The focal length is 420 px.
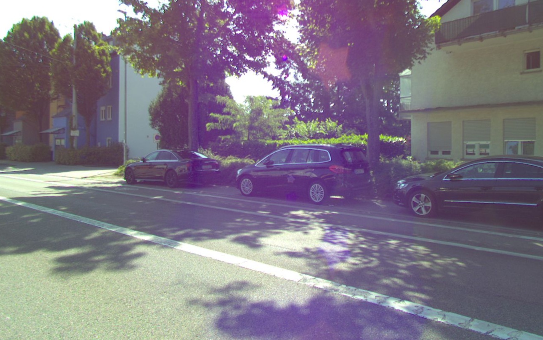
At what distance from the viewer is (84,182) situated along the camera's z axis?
65.0 ft

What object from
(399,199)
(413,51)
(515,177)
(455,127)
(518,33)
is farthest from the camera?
(455,127)

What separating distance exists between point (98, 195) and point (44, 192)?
205 cm

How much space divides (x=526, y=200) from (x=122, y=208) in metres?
8.60

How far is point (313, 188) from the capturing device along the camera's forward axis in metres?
11.5

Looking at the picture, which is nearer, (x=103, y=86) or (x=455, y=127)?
(x=455, y=127)

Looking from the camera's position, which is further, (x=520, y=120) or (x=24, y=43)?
(x=24, y=43)

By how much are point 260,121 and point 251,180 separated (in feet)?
41.9

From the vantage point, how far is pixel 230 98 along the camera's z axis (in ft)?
88.6

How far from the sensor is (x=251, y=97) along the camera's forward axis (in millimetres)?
22746

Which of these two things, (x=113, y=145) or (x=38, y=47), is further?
(x=38, y=47)

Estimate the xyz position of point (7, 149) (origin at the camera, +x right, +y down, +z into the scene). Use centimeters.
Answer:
(-2873, -226, 4669)

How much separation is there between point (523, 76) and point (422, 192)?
36.4 ft

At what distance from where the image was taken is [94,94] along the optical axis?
3231 centimetres

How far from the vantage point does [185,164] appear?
15346 millimetres

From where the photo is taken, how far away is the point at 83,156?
33.0m

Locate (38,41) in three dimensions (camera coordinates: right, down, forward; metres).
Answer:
(-21.57, -11.55, 38.77)

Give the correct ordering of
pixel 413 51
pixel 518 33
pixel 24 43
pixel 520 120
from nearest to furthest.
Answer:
pixel 413 51 < pixel 518 33 < pixel 520 120 < pixel 24 43

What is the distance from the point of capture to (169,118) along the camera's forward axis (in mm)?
26029

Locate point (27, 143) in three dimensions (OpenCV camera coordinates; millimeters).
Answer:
(-25465, -2739, 44562)

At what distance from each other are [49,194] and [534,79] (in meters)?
18.3

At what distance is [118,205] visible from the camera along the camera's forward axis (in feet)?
34.7

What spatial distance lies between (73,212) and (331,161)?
20.7 feet
